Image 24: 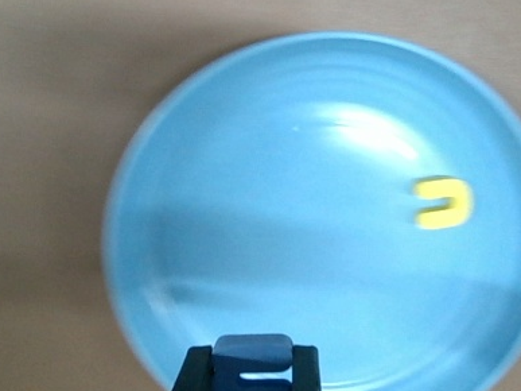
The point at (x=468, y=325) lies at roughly 24.8cm from the camera.
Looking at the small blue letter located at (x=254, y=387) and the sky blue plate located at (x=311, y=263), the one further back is the sky blue plate.
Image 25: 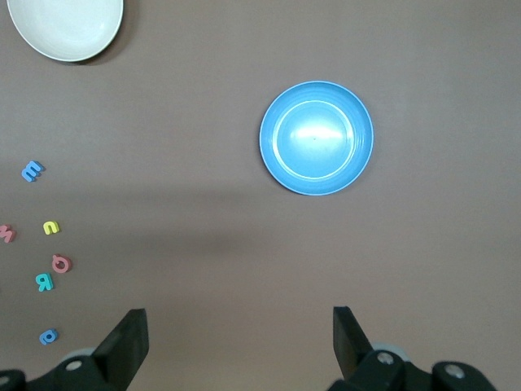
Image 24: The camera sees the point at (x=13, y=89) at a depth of 24.0cm.
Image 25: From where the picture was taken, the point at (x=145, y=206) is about 59.5cm away.
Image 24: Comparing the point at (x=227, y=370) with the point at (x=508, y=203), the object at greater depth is the point at (x=508, y=203).
